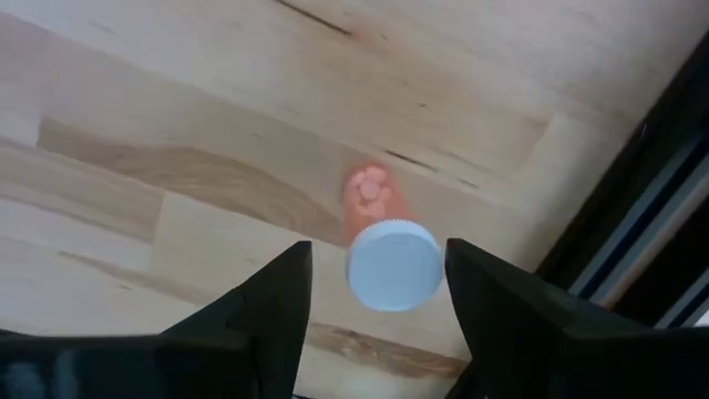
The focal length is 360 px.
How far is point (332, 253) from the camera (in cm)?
16.5
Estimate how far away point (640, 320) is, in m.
0.15
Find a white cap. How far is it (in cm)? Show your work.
Pixel: (394, 259)
Opposite edges: (347, 265), (441, 265)
Size in the image = 441 − 347 = 94 px
True size ≈ 2.5 cm
Depth = focal length × true size ÷ size in the image = 360 × 2.5 ÷ 94 = 9.6 cm
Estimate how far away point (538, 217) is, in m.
0.16
